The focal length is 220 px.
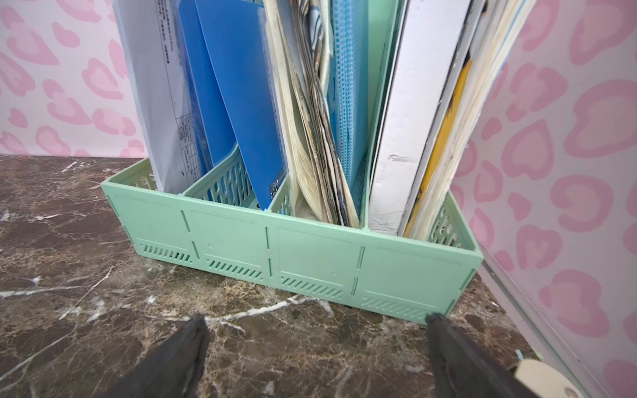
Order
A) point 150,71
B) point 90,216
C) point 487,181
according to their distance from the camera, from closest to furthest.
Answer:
point 150,71
point 90,216
point 487,181

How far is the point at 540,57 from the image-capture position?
11.26 inches

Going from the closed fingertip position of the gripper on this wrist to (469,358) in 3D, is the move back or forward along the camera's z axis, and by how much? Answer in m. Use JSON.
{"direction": "back", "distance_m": 0.025}

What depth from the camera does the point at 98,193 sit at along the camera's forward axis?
13.63 inches

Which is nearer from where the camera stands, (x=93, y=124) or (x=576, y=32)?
(x=576, y=32)

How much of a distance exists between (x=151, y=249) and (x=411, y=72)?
0.30 meters

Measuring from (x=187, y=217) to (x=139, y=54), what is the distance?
119 mm

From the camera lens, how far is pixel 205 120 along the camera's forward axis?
21.3 cm

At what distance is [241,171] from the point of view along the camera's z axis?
0.29 metres

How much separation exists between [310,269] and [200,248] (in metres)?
0.11

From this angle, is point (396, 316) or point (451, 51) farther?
point (396, 316)

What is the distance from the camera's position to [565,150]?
26.3 centimetres

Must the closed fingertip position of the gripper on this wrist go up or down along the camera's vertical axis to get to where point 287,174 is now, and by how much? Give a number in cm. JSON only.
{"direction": "up", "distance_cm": 7.4}

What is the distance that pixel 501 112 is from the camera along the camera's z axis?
34.2 cm

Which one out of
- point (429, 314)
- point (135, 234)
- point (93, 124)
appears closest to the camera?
point (429, 314)

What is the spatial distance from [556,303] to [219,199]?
1.356 feet

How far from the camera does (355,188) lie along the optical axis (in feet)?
0.74

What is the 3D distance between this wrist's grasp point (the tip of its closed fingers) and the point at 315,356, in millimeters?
115

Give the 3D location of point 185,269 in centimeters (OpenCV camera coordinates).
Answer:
(-14.3, 7.2, 24.5)

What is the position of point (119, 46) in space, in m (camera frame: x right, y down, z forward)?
(-0.339, -0.246, 0.383)

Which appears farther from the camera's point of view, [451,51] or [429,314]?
[429,314]

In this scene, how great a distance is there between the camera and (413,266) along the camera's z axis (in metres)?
0.17

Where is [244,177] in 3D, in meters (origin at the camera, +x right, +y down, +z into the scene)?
(-0.096, -0.027, 0.297)

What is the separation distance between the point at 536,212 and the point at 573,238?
0.154 feet

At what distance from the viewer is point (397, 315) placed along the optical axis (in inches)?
8.28

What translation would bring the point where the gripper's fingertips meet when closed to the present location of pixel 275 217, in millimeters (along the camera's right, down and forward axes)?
(-33, -37, 84)

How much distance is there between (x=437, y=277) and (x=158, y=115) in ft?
0.82
